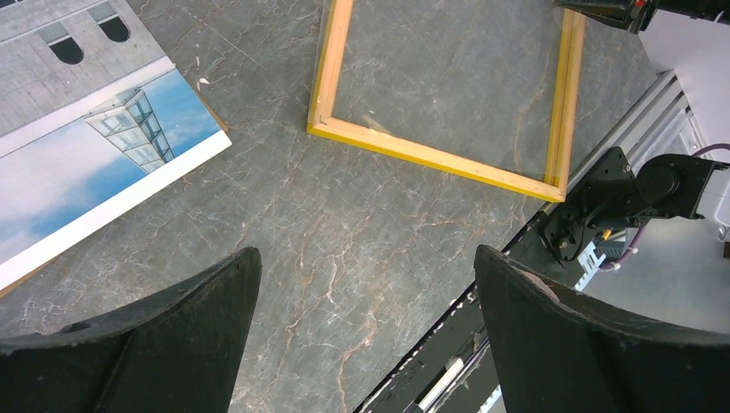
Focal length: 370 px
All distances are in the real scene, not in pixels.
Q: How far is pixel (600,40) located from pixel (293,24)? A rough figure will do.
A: The distance of pixel (600,40) from pixel (293,24) is about 18 inches.
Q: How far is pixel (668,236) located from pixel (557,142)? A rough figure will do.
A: The distance of pixel (668,236) from pixel (557,142) is about 11 inches.
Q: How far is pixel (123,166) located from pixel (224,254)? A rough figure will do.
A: The distance of pixel (123,166) from pixel (224,254) is about 4 inches.
